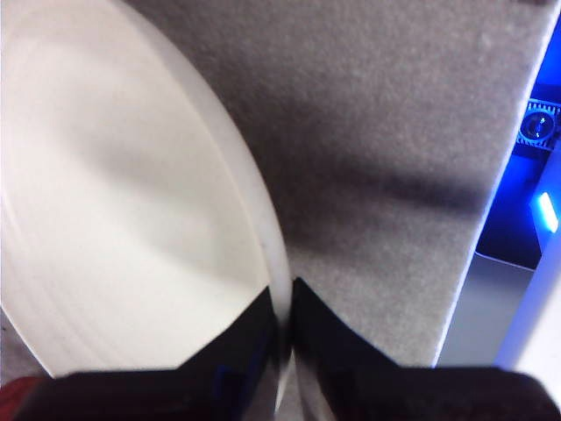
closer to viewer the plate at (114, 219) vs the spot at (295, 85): the spot at (295, 85)
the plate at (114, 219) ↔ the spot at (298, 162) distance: 9 cm
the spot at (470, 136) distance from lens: 13 cm
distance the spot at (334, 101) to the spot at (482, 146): 5 cm
